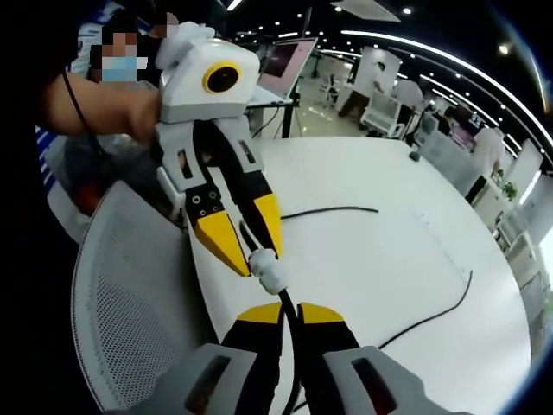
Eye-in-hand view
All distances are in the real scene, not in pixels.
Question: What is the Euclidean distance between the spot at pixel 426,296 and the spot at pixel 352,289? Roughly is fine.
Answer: ~20 centimetres

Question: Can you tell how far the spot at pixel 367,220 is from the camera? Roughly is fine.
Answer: ~41 centimetres

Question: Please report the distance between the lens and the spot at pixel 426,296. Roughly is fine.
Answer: ~28 centimetres

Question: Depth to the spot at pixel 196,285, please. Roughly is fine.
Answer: ~28 centimetres

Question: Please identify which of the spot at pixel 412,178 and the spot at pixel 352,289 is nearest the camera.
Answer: the spot at pixel 352,289

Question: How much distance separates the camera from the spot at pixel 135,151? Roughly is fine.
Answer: ~43 centimetres

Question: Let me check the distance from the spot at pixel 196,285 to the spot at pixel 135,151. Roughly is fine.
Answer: ~50 centimetres

